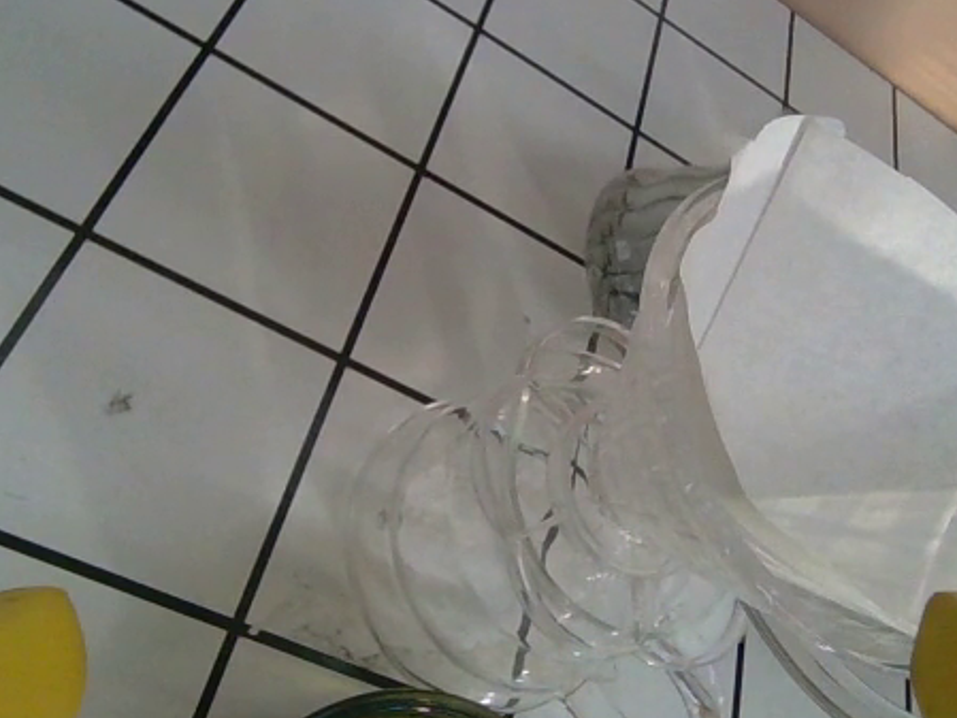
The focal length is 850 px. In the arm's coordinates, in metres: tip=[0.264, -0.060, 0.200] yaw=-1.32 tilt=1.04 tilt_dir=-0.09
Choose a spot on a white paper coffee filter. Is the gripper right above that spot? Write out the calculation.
White paper coffee filter: at (874, 386)
Going straight down, the gripper lands at: (165, 711)
Gap right in the picture ≈ 0.117 m
Gap up in the picture ≈ 0.064 m
Picture right, in the arm's axes = (cos(yaw), sin(yaw)) = (cos(-1.32), sin(-1.32)) = (0.248, -0.969)
Picture up, in the arm's axes = (-sin(yaw), cos(yaw)) = (0.969, 0.248)
Move = gap right × picture right + gap up × picture up = 0.117 × (0.248, -0.969) + 0.064 × (0.969, 0.248) = (0.091, -0.098) m
New position = tip + move = (0.264, -0.060) + (0.091, -0.098) = (0.355, -0.158) m
Length of the move = √(0.091² + (-0.098)²) = 0.134 m
Lined up (within 0.02 m)? 0.134 ≥ 0.02, so no
